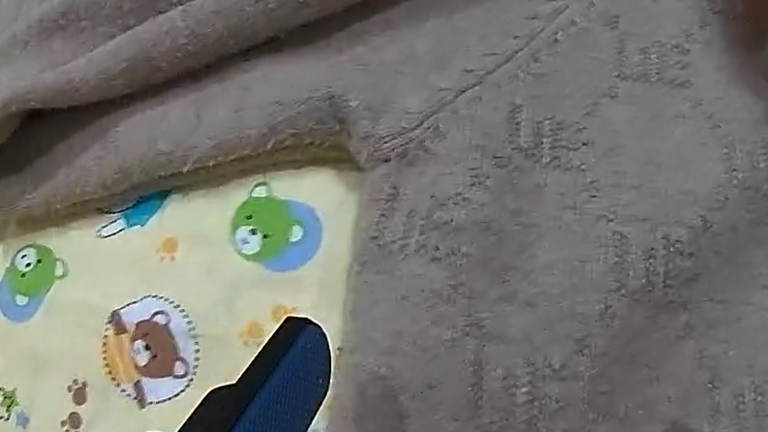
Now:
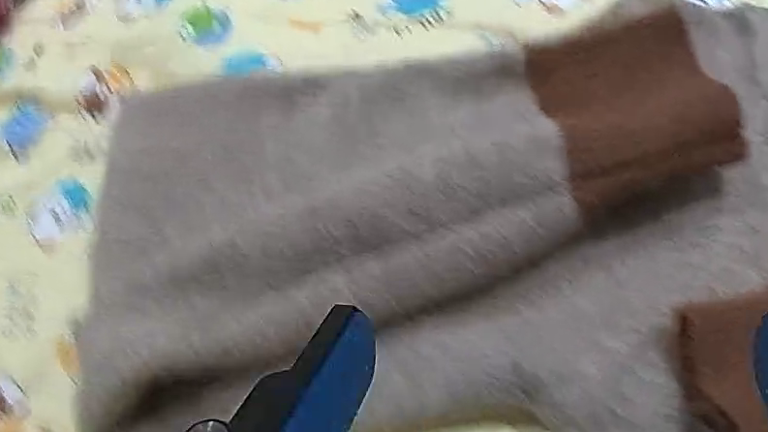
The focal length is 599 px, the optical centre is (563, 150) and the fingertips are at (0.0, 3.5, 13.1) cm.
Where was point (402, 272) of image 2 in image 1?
[237, 7]
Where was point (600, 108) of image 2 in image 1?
out of view
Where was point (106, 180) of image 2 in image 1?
out of view
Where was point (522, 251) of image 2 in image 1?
out of view
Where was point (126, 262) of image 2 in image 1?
[9, 27]
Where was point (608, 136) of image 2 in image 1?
out of view
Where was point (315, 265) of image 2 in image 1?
[161, 7]
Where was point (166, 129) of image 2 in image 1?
out of view
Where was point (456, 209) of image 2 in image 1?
out of view
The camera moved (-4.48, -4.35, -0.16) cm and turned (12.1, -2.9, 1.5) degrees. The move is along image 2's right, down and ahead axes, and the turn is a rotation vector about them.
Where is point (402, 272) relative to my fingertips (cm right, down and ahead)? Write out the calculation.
Same point in image 1: (237, 7)
Lens distortion: too large to triangulate
Estimated depth: about 17.3 cm
Right of the camera: about -4.9 cm
Down from the camera: about 3.7 cm
Offset = (right, down, depth) - fingertips = (-4.9, 3.7, 17.3) - (0.0, 3.5, 13.1) = (-4.9, 0.2, 4.2) cm
Between the fingers? no
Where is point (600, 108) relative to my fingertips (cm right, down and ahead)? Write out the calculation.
Same point in image 1: out of view, so can't triangulate
Estimated depth: about 21.7 cm
Right of the camera = (x - centre x) * depth / focal length = (600 - 563) * 21.7 / 599 = 1.3 cm
Down from the camera = (y - centre y) * depth / focal length = (108 - 150) * 21.7 / 599 = -1.5 cm
Offset = (right, down, depth) - fingertips = (1.3, -1.5, 21.7) - (0.0, 3.5, 13.1) = (1.3, -5.0, 8.6) cm
Between the fingers? no
